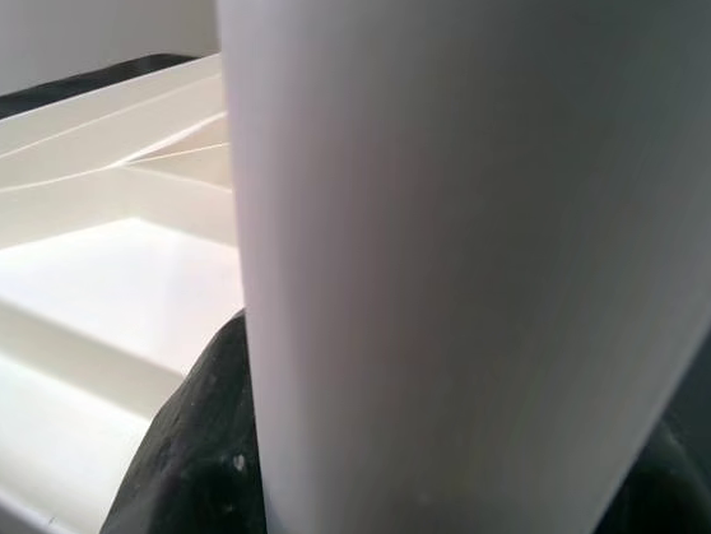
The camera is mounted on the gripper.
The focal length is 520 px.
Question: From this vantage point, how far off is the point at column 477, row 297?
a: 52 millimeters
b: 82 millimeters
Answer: a: 52 millimeters

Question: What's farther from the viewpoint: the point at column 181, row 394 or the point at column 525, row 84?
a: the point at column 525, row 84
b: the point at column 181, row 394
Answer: b: the point at column 181, row 394

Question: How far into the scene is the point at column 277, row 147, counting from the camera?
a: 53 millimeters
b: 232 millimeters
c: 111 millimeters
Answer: a: 53 millimeters

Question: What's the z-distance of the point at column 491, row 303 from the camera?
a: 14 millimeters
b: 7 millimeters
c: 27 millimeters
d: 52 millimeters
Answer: d: 52 millimeters

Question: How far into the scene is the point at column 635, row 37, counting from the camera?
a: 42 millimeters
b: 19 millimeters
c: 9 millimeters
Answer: a: 42 millimeters

